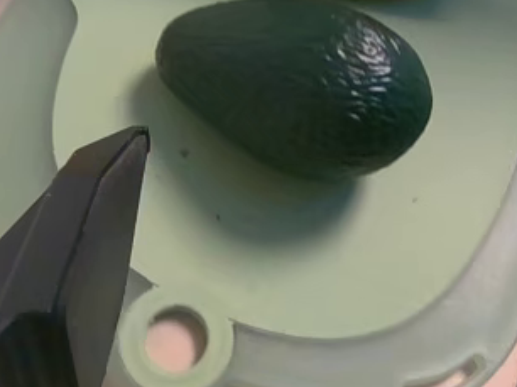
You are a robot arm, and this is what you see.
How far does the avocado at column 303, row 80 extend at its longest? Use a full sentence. The estimate for the length of the avocado at column 303, row 80 is 9 centimetres.
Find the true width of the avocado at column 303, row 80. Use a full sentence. Edge to edge, the avocado at column 303, row 80 spans 5 centimetres.
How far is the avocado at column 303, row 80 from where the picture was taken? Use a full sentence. The camera depth at the avocado at column 303, row 80 is 20 centimetres.
